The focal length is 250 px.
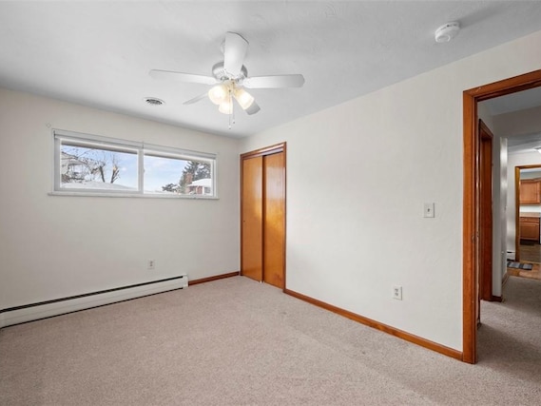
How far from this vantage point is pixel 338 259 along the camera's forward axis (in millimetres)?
2770

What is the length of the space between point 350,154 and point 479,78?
1.14m

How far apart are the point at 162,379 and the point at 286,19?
2.48 metres

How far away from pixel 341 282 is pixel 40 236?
3271mm

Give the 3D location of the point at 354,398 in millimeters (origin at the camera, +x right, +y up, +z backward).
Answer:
(515, -1212, -1533)

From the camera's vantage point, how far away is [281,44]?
172 centimetres

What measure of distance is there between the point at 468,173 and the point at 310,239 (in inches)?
66.9

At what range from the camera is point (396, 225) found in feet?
7.57

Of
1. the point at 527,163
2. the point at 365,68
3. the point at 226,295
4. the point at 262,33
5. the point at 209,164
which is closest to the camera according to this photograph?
the point at 262,33

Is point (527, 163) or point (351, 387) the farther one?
point (527, 163)

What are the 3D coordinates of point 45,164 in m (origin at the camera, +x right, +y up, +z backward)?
(-2.41, 0.41, -2.57)

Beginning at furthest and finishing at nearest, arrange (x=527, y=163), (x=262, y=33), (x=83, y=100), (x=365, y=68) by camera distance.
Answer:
(x=527, y=163) → (x=83, y=100) → (x=365, y=68) → (x=262, y=33)

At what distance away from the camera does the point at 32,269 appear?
2503 millimetres

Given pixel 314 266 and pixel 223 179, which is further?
pixel 223 179

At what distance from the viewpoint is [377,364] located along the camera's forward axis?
1866 millimetres

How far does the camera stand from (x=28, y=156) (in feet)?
8.16

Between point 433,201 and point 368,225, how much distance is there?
0.61 metres

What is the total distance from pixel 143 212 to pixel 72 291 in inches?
45.0

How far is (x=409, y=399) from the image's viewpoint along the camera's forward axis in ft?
5.02

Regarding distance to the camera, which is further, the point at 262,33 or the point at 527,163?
the point at 527,163

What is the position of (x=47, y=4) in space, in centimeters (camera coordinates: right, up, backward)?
(-126, 112, -135)

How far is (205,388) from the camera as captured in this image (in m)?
1.60

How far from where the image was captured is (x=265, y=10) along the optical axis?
1.42 metres
